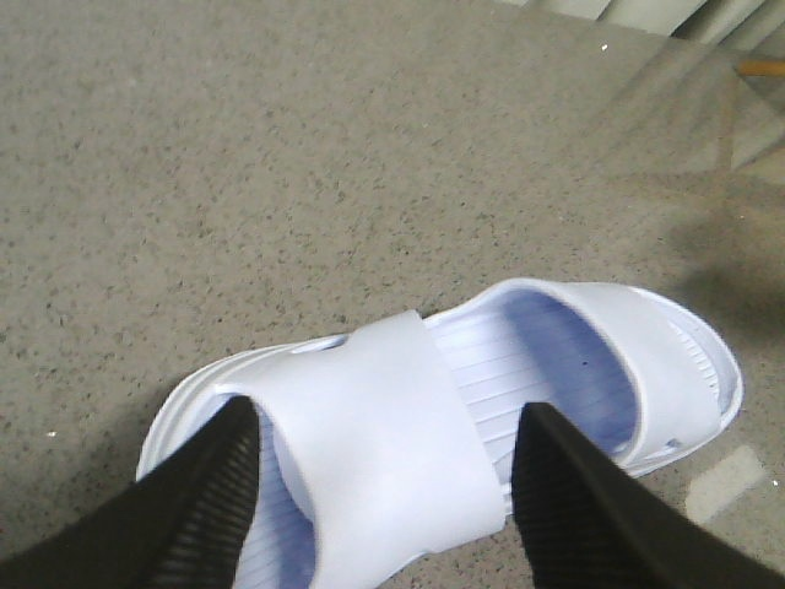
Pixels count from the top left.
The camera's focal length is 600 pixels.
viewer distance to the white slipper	22.3 cm.
